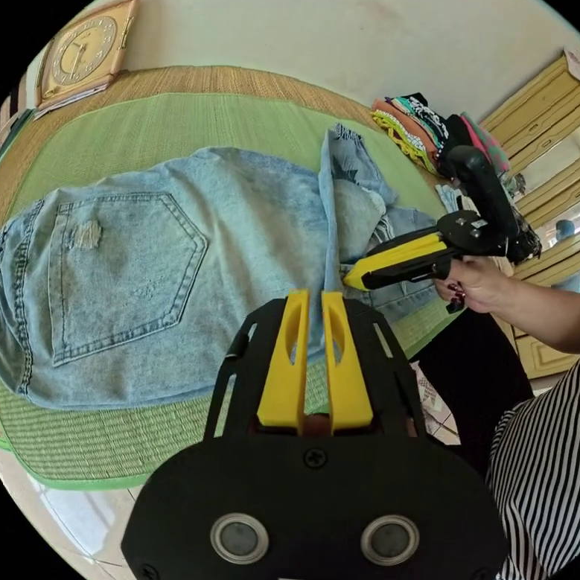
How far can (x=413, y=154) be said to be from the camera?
61.2 centimetres

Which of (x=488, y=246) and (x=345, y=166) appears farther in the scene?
(x=345, y=166)

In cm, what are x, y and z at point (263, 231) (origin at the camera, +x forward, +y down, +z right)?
(26.1, -7.4, -3.5)

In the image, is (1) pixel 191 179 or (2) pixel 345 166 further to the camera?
(2) pixel 345 166

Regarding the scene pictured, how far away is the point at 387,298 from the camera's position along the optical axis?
30.2cm

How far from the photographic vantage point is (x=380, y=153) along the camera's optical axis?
21.14 inches

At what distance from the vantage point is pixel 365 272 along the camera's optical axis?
0.631 feet

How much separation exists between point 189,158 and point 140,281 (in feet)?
0.596

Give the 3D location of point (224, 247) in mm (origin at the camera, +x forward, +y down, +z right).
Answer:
(235, -49, -76)

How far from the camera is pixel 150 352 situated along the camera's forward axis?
177 millimetres

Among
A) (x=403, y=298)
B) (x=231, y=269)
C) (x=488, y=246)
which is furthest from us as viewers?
(x=403, y=298)

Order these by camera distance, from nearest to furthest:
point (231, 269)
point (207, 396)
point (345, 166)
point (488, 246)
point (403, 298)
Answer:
point (488, 246) < point (207, 396) < point (231, 269) < point (403, 298) < point (345, 166)

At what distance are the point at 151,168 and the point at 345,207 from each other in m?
0.312

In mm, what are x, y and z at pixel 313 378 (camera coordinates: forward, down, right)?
(221, 99, 25)

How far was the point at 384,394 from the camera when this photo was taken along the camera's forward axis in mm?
63

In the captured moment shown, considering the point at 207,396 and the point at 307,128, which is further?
the point at 307,128

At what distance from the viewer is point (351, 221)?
328 millimetres

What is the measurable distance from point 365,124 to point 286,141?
0.470 m

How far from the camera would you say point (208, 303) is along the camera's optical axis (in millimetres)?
212

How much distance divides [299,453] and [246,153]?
36.1 cm

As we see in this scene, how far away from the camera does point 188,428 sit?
0.538 ft

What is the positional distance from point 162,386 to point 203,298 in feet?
0.319

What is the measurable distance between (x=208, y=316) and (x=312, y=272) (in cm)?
14.0
